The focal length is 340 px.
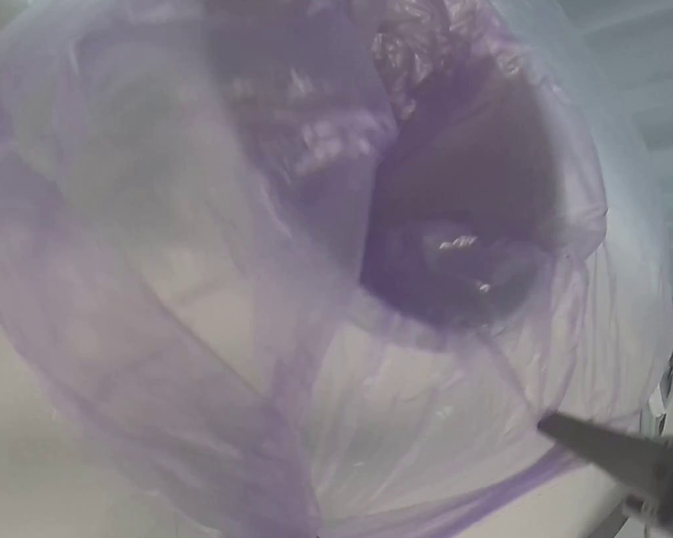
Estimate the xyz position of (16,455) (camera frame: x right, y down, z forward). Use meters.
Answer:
(-0.274, 0.146, 0.182)

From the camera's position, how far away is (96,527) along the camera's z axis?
0.662 ft

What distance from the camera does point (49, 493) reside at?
0.618 feet

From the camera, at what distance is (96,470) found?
218mm

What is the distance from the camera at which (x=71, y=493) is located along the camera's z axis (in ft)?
0.654

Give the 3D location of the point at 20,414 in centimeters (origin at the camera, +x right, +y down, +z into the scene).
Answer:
(-26.7, 10.9, 19.3)

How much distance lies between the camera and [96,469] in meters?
0.218

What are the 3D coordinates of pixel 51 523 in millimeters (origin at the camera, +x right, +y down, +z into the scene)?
(-253, 217, 180)

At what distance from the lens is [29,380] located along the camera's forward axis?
20.4 cm

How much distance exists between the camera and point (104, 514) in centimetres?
21.0

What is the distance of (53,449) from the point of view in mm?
202

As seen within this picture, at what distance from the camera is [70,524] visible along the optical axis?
0.622 ft
